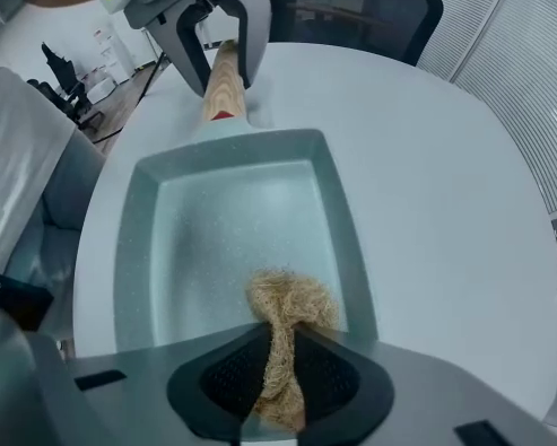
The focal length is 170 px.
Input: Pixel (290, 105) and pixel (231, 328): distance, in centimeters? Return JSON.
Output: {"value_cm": 21.4}
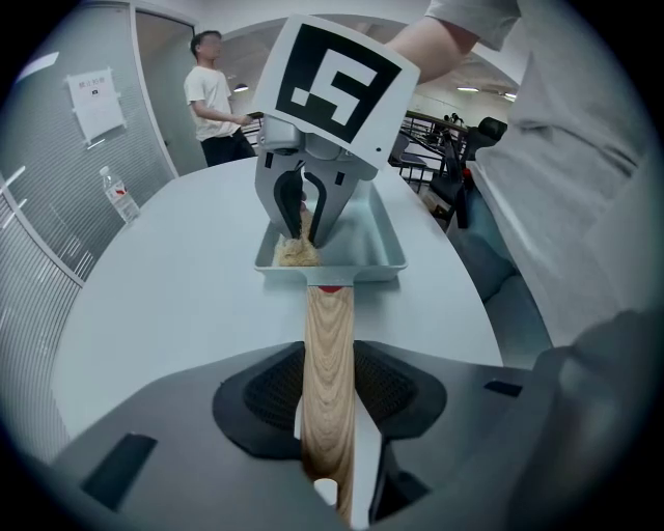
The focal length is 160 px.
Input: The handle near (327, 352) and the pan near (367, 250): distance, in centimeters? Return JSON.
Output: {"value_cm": 13.9}
